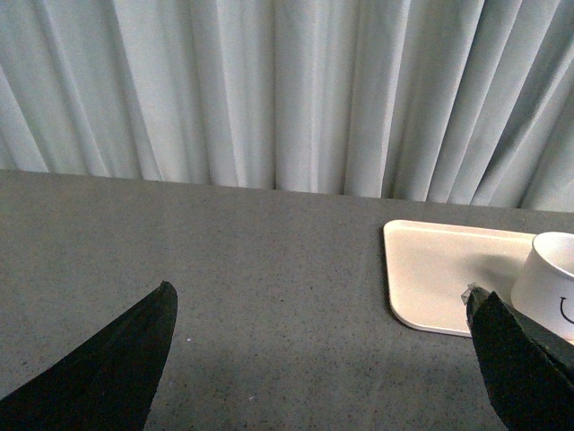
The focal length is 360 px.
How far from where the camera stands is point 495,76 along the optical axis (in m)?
0.510

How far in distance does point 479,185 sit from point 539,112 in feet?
0.466

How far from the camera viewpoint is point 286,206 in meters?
0.635

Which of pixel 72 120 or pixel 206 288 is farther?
pixel 72 120

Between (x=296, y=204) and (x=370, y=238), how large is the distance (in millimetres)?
156

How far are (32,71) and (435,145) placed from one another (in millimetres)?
698

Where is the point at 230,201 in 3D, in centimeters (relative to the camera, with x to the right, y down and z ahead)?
(-10.2, -3.5, 64.9)

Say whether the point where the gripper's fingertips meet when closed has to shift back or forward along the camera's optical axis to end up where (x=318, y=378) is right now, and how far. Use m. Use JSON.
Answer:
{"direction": "forward", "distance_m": 0.241}

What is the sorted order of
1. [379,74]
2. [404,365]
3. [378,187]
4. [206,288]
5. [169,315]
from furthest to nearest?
1. [378,187]
2. [379,74]
3. [206,288]
4. [404,365]
5. [169,315]

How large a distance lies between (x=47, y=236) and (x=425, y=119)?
0.617 m

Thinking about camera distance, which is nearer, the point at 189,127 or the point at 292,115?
the point at 292,115

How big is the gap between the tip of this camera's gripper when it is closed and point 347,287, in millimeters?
362

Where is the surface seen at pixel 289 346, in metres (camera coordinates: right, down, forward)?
(0.003, 0.131, 0.373)

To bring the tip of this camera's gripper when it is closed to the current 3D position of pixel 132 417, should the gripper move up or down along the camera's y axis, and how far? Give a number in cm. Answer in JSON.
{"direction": "down", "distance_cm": 2.3}

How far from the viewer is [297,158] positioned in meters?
0.629

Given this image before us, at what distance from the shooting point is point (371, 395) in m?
0.329

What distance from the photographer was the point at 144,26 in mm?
547

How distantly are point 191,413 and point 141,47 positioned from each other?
526 millimetres

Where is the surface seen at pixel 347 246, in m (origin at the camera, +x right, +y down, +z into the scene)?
(0.090, 0.038, 0.531)

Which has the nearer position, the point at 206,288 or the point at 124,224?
the point at 206,288

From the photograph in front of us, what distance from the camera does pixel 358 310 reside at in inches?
16.49

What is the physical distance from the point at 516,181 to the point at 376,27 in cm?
37.1

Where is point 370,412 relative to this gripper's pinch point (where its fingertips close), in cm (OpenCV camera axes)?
(6.6, 14.8, 21.3)

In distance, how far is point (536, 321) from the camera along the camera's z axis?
36.7 centimetres

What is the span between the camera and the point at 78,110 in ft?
2.062

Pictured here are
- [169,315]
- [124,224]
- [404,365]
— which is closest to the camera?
[169,315]

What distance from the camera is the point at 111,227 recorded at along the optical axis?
1.856 ft
